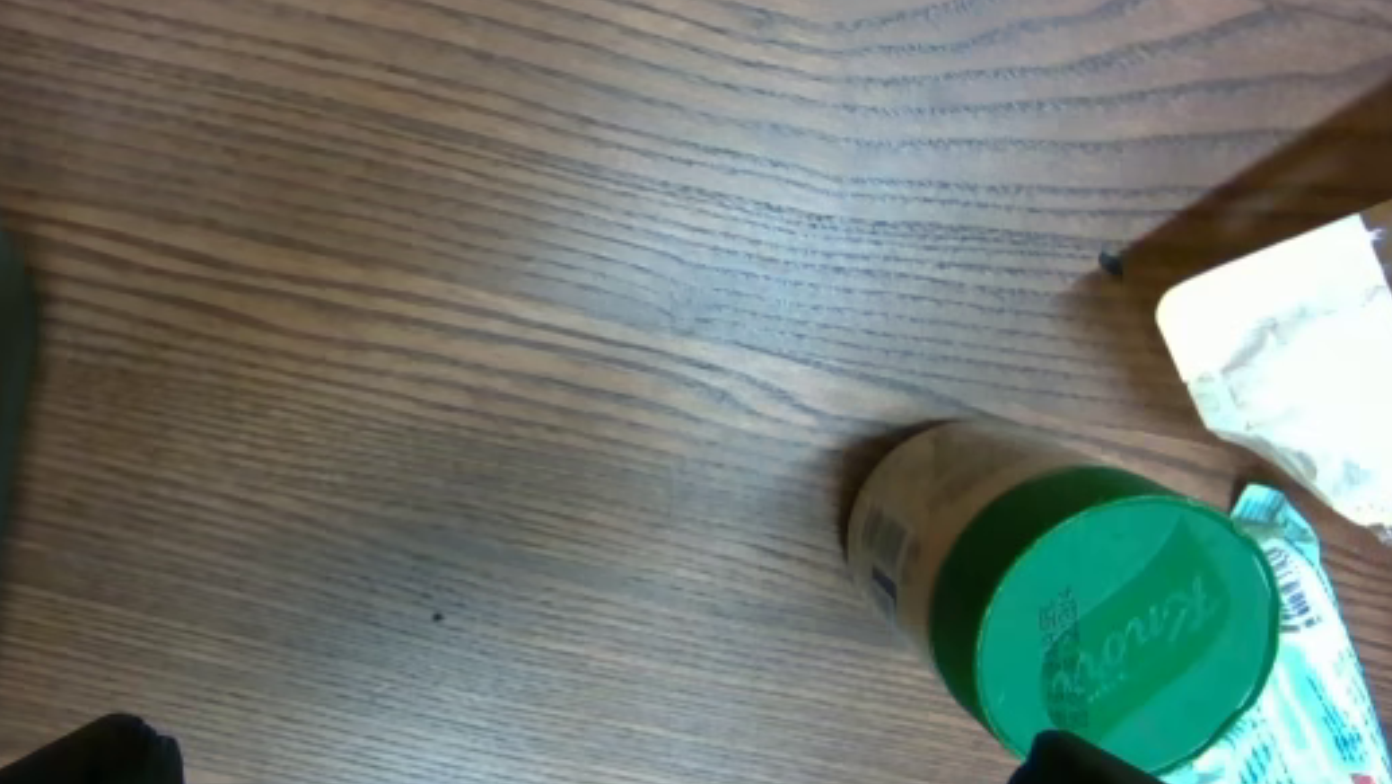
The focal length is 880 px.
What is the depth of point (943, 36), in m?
0.23
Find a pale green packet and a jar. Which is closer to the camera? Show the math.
Pale green packet: pixel (1293, 777), depth ≈ 25.1 cm
Jar: pixel (1078, 591), depth ≈ 17.9 cm
Depths: 17.9 < 25.1
Answer: jar
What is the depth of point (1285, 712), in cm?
24.9
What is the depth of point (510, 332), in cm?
24.4
